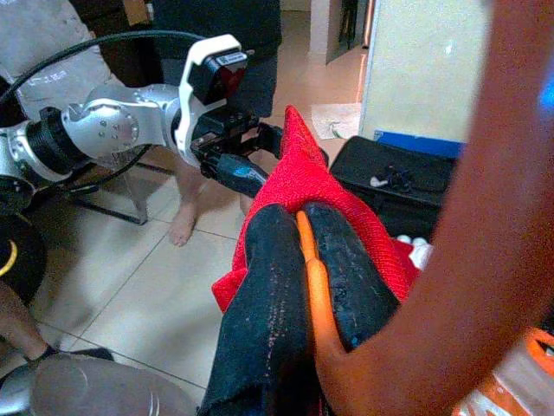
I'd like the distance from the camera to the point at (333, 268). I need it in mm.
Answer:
65 mm
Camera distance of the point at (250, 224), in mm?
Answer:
89 mm
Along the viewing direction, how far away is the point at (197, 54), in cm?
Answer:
26.7 cm
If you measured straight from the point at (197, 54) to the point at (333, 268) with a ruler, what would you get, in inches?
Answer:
9.7 in
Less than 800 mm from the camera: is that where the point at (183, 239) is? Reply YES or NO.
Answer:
NO
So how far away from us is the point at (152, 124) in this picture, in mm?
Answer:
331 mm
